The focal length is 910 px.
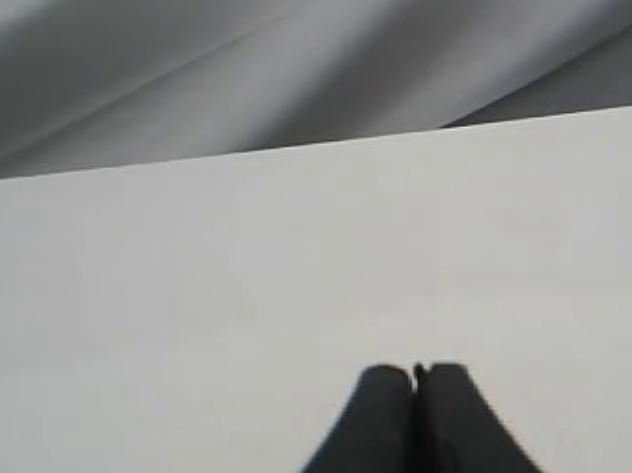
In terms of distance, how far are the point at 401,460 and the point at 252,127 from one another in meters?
0.94

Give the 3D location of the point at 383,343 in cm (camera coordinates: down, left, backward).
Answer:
(5.4, -3.4, -46.1)

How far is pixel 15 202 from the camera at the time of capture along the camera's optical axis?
0.68 meters

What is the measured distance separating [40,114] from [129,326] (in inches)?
22.43

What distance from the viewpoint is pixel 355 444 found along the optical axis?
0.10 m

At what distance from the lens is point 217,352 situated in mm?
481

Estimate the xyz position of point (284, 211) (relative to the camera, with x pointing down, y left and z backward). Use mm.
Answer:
(-16, 20, -598)

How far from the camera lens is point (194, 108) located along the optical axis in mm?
1014

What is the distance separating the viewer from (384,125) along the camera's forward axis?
1.01 metres

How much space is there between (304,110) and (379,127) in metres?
0.08

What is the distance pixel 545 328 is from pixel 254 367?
0.478 ft

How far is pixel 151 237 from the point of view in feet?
1.97

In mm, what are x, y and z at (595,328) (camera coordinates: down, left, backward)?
(44, -134, -432)

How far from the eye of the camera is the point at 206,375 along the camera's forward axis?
46.7cm

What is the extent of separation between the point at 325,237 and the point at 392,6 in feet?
1.50

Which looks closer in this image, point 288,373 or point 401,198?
point 288,373

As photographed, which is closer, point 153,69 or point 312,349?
point 312,349

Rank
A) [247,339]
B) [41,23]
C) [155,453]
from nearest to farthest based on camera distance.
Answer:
[155,453]
[247,339]
[41,23]

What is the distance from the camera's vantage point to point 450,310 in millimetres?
473

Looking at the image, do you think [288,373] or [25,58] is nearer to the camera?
[288,373]

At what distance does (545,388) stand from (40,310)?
301mm

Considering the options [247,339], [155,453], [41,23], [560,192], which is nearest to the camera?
[155,453]

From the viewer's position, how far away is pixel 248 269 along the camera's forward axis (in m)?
0.55
